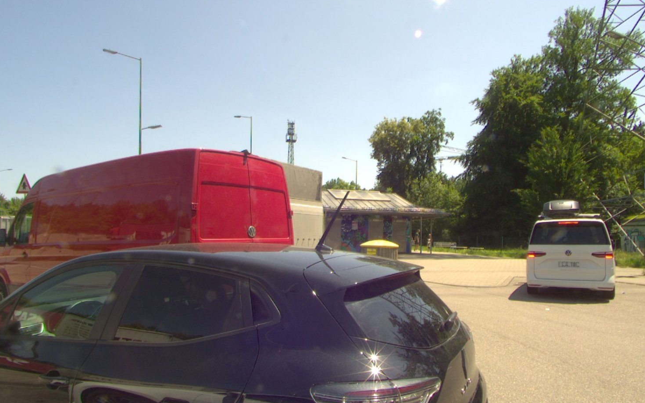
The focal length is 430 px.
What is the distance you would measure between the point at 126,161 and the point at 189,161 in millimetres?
1292

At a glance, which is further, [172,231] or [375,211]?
[375,211]

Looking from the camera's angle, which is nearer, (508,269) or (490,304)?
(490,304)

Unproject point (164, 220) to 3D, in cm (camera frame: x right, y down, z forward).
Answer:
(-189, 22, 514)

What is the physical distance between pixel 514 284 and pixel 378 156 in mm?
52505

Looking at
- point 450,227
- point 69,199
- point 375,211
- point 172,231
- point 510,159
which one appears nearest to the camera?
point 172,231

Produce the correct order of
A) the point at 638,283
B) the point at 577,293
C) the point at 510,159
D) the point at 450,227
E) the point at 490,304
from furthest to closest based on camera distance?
the point at 450,227
the point at 510,159
the point at 638,283
the point at 577,293
the point at 490,304

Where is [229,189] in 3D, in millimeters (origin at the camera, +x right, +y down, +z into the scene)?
(-1147, -142, 5340)

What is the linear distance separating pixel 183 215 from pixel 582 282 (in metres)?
8.92

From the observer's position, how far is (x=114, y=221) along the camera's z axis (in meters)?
5.77

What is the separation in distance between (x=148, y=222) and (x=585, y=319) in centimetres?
739

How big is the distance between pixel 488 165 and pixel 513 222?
1205cm

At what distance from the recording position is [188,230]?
16.0 ft

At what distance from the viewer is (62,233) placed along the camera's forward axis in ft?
21.8

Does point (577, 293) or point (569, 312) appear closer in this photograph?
point (569, 312)

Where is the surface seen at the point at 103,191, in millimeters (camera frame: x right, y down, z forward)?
(-3083, -134, 6078)

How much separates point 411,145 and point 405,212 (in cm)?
3585

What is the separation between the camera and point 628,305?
920 centimetres

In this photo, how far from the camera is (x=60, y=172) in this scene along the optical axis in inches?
280

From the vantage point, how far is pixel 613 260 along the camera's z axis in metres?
9.52

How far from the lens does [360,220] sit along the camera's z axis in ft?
97.6

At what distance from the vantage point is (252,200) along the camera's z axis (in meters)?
5.60

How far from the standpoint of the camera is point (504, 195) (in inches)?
1954
